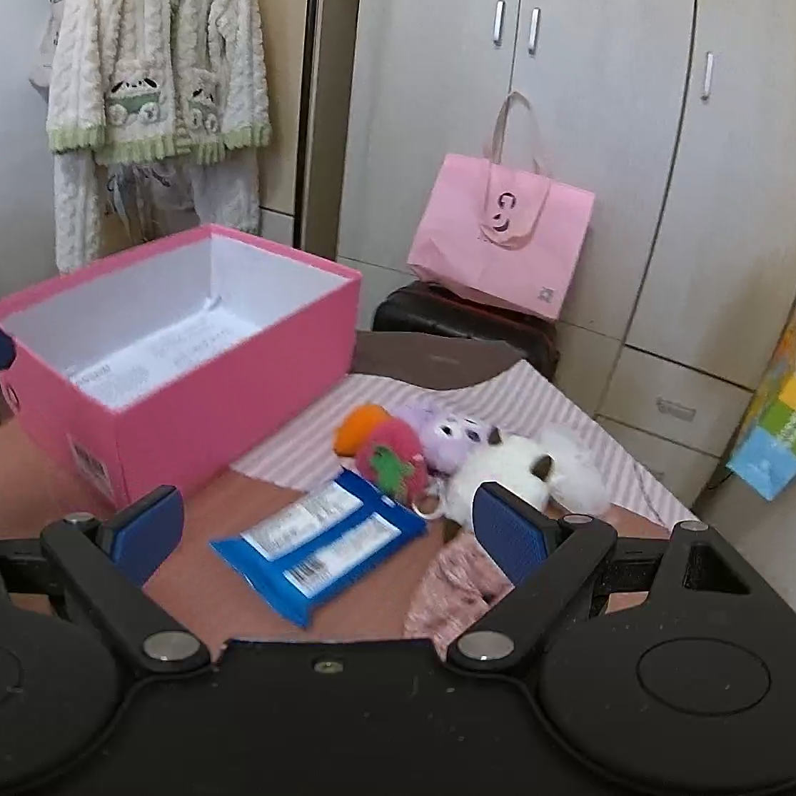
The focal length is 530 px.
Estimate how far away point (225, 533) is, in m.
0.362
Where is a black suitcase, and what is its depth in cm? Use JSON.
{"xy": [417, 308], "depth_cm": 102.3}
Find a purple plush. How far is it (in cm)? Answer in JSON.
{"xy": [448, 436], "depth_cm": 41.9}
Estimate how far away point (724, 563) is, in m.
0.069
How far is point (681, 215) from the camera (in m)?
0.842
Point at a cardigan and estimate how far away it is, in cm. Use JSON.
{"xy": [159, 56], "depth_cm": 97.6}
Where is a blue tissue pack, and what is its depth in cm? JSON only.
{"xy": [318, 546], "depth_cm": 33.9}
